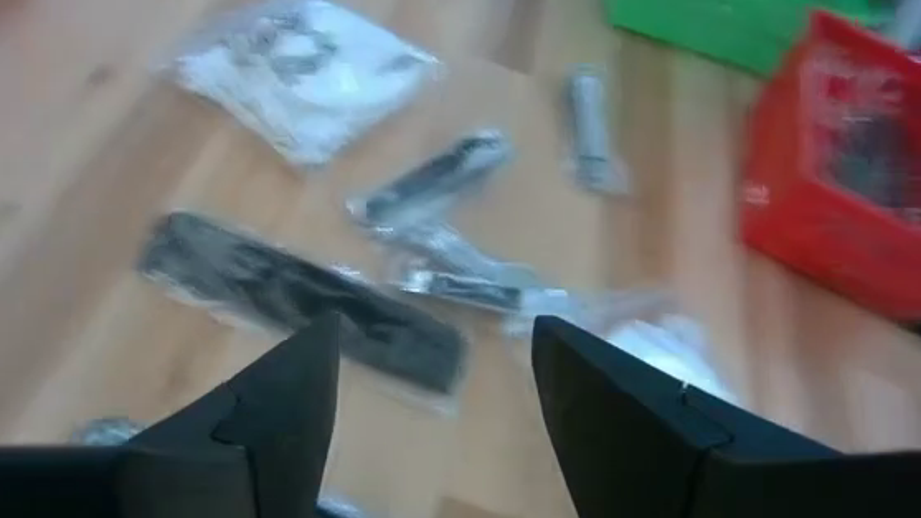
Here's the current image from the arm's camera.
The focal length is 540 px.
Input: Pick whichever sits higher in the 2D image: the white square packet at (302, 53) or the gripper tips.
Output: the white square packet at (302, 53)
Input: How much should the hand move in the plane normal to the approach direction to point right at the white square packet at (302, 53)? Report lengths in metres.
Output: left 0.054 m, up 0.055 m
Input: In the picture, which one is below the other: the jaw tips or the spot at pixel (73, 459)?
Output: the spot at pixel (73, 459)
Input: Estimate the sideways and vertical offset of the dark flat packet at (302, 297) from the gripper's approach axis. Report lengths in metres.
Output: left 0.046 m, down 0.033 m
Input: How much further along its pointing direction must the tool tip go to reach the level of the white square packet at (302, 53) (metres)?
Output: 0.165 m
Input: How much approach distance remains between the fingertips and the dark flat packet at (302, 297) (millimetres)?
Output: 89 mm
